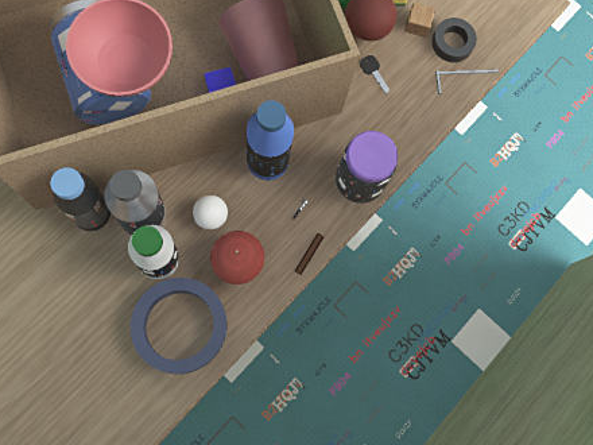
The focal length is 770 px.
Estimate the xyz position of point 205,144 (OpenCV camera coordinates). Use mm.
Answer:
(-105, -90, 899)

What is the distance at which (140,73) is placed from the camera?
85.7 centimetres

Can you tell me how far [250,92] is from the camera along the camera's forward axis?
2.596 feet

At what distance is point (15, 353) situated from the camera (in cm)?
87.6

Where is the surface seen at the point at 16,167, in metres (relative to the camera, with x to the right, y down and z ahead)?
(-0.273, -0.054, 0.771)

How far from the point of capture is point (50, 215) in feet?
2.99

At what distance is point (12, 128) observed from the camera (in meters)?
0.89

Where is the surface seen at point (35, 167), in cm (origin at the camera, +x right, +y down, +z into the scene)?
(-26.0, -5.5, 78.8)

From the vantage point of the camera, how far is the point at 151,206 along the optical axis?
2.709 feet

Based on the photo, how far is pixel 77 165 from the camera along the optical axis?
0.82 meters

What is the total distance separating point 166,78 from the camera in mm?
955

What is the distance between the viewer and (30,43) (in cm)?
95.4
